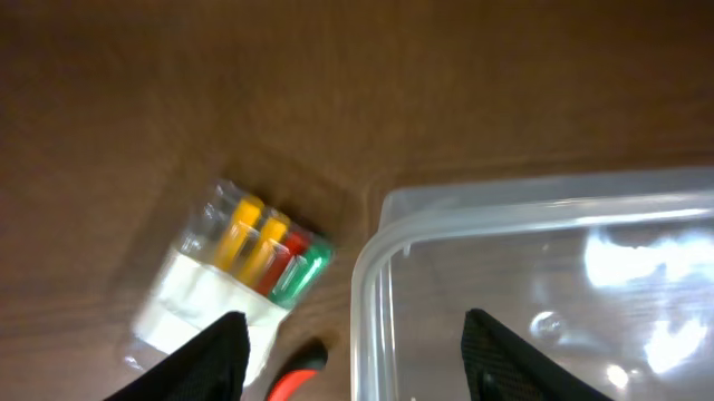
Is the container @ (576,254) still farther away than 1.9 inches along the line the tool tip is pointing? yep
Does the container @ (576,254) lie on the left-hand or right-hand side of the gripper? That's right.
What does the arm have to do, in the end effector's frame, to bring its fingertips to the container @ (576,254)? The gripper should go 4.5 inches right, 1.4 inches down and 3.4 inches forward.
